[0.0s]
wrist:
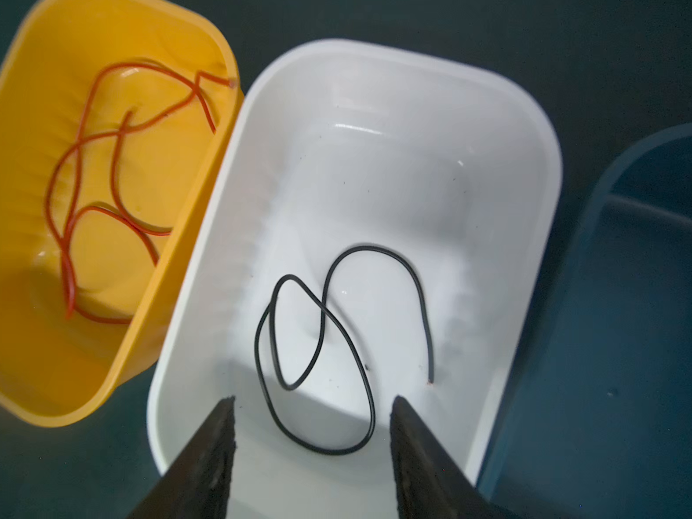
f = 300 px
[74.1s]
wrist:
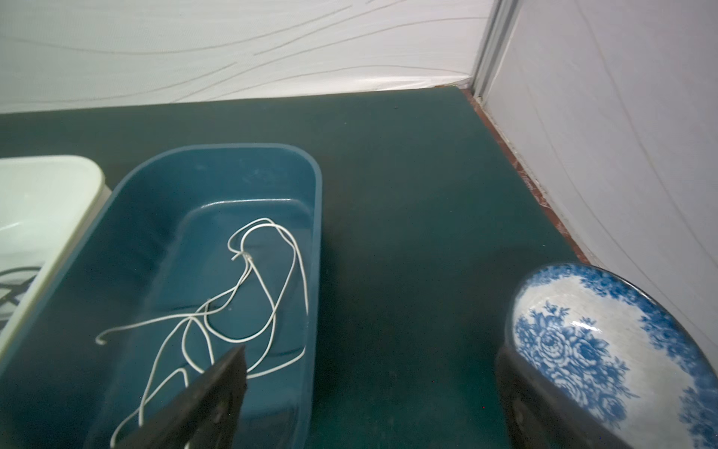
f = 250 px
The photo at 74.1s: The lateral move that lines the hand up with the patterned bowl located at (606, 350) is 17.6 cm right.
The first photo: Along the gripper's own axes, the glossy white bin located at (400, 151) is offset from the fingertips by 6.4 cm right, 4.9 cm up and 14.9 cm forward.
